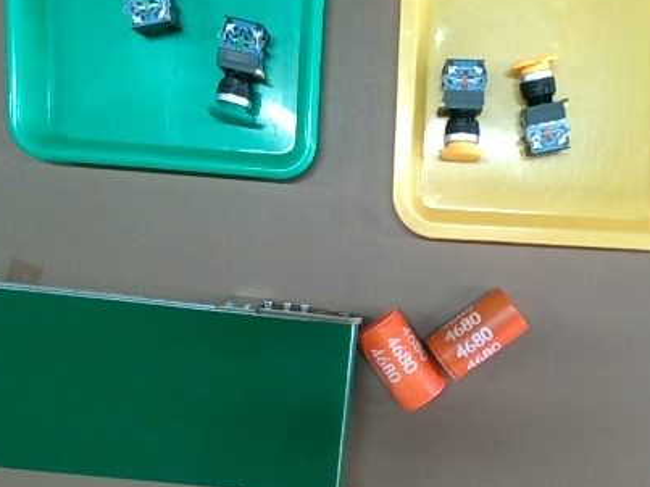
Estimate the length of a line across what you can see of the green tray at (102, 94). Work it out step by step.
Real span ≈ 25.2 cm
Opposite edges: (8, 52), (320, 52)
Span in the image = 320 − 8 = 312 px
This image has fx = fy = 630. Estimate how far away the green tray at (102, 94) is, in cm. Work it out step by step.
Depth = focal length × real span ÷ span in the image = 630 × 25.2 ÷ 312 = 50.9 cm
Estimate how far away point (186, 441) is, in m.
0.510
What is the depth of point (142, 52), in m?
0.526
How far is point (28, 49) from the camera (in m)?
0.508
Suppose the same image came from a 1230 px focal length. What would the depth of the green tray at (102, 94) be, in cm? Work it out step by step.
Depth = focal length × real span ÷ span in the image = 1230 × 25.2 ÷ 312 = 99.3 cm
